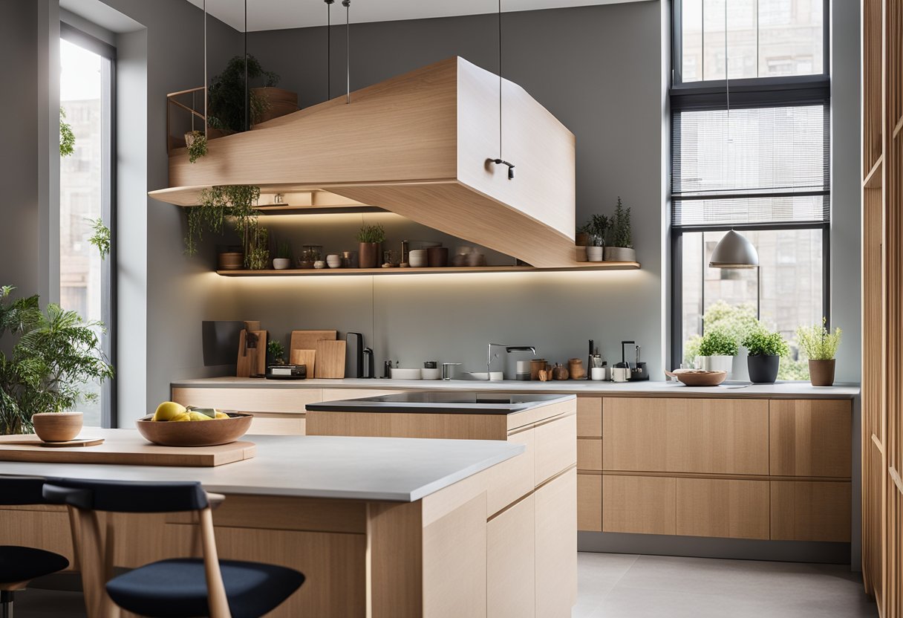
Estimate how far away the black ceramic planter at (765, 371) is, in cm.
609.8
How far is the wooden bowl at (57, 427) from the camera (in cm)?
279.1
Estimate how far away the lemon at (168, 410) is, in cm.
279.5
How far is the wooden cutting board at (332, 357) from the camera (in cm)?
686.7
